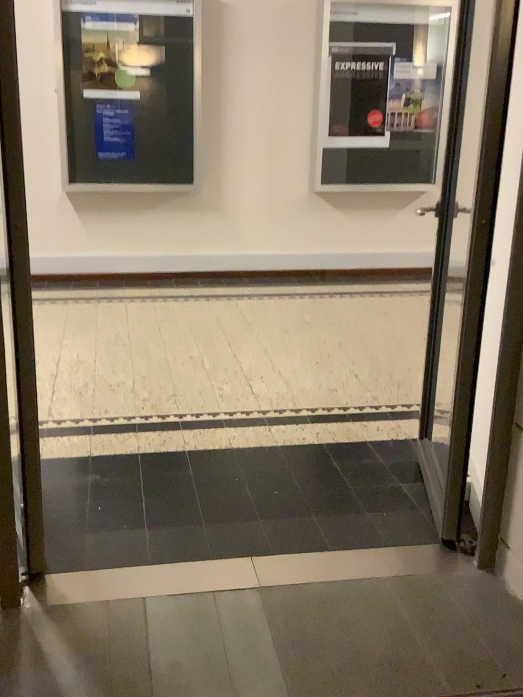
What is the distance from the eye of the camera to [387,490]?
118 inches

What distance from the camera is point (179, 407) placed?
3.65 metres

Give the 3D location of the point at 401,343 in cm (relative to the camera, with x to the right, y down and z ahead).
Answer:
(85, -3, 466)

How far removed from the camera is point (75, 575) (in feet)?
7.79

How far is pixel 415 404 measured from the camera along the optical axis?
3.77 m

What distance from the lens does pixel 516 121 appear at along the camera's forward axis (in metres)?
2.09

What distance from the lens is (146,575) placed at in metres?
2.39

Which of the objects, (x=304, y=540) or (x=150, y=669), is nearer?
(x=150, y=669)

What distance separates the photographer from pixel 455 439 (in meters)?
2.55

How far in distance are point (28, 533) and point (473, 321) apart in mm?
1504

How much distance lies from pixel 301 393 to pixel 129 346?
1.18 metres

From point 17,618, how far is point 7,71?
4.88ft

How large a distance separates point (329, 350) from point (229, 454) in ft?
4.77

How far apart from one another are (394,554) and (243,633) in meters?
0.62

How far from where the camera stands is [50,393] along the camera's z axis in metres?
3.79

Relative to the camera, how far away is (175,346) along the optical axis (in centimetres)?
450

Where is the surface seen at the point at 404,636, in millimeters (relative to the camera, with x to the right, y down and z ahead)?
(396, 797, 2180)

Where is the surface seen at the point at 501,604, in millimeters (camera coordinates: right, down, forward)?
(705, 751, 2317)

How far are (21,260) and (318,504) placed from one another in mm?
1441
